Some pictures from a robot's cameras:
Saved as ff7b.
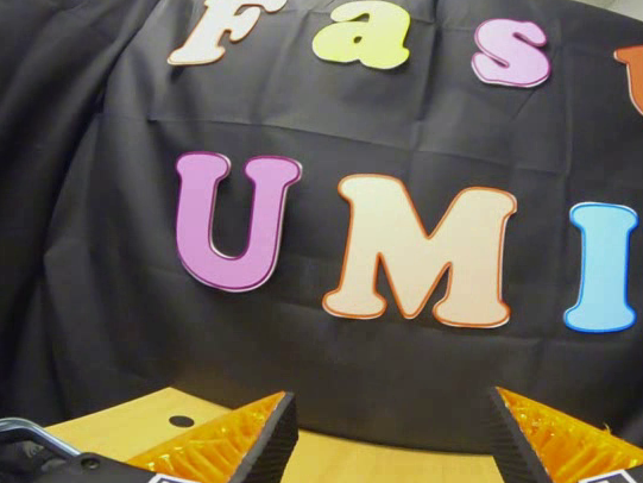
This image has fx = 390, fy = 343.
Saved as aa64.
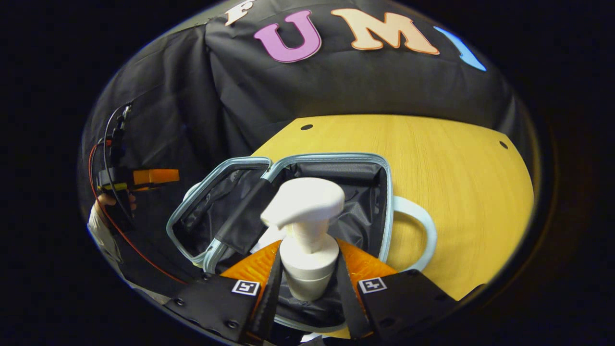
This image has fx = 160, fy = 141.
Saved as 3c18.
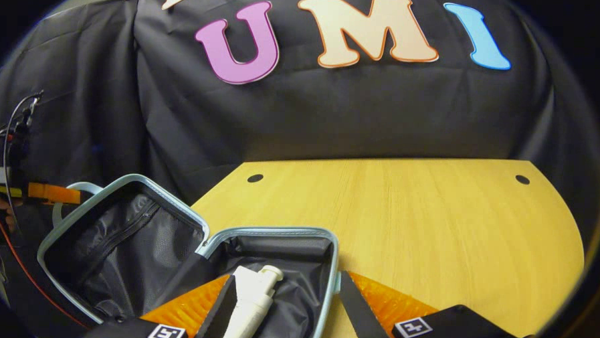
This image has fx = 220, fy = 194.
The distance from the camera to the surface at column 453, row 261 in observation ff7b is 74.1 centimeters.
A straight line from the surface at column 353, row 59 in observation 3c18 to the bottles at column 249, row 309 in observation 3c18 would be 74.3 centimeters long.
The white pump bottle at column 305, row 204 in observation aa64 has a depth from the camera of 8.1 centimeters.
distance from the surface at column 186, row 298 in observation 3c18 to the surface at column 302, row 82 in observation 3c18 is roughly 70.4 centimeters
